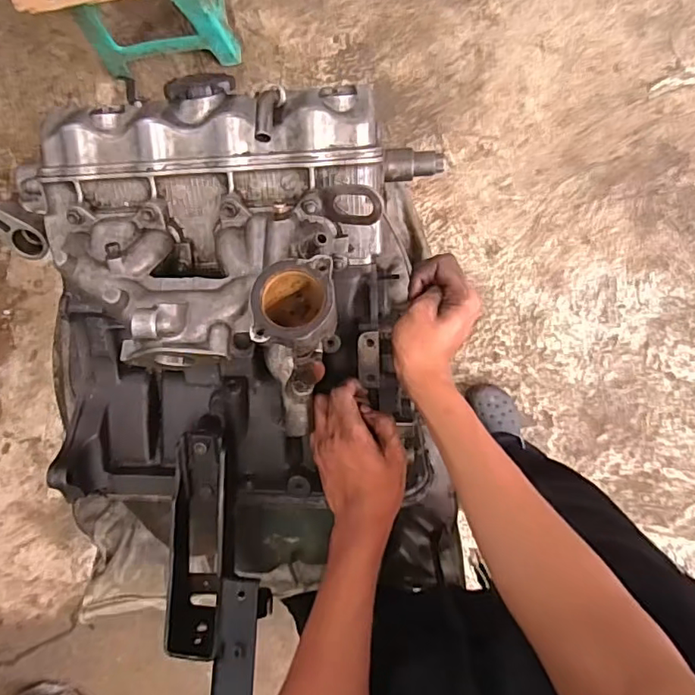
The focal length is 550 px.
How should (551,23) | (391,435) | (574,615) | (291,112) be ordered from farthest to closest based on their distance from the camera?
(551,23) → (391,435) → (291,112) → (574,615)

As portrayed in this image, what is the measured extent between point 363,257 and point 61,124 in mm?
305

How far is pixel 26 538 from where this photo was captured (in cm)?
129.3

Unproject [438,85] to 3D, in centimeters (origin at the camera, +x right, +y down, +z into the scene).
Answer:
(20.0, -59.8, 121.0)

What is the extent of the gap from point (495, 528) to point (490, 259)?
90.1 centimetres

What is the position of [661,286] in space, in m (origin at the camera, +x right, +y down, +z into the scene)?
(0.647, -0.140, 1.235)

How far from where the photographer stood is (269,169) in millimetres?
459

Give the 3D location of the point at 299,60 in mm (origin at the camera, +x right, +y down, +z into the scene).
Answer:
(-118, -694, 1237)

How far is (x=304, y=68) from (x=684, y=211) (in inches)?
34.79

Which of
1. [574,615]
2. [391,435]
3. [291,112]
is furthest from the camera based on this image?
[391,435]

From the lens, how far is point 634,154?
48.19 inches

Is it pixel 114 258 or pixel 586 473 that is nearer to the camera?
pixel 114 258

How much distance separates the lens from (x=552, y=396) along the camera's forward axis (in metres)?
1.264

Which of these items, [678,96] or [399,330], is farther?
[678,96]

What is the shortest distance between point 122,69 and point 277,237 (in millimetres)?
1033

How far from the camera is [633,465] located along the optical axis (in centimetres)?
126.4

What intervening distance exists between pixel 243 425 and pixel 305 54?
104.5cm

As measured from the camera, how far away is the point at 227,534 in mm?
522

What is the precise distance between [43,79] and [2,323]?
629 mm

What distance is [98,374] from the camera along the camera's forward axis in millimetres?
547

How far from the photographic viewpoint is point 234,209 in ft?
1.489

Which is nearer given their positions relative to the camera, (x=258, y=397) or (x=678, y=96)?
(x=258, y=397)

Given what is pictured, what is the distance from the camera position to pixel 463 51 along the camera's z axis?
47.72 inches
